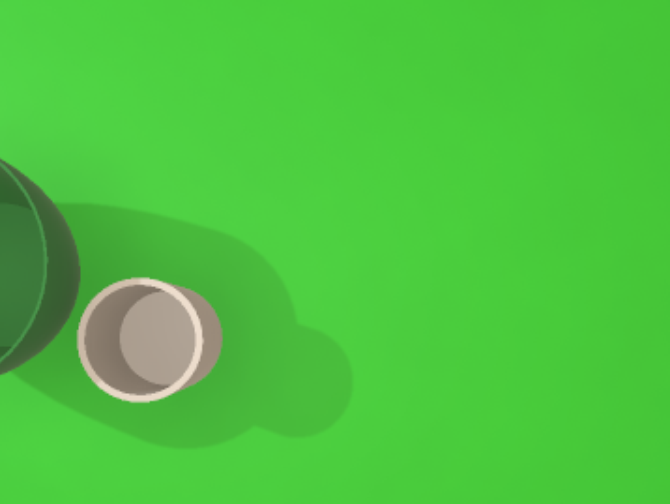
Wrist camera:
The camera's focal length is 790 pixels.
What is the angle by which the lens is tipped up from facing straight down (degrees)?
5 degrees
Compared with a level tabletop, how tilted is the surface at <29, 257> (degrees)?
0 degrees
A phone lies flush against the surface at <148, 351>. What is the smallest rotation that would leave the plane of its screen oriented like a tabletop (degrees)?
0 degrees
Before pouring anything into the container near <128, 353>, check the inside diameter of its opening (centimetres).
4 cm
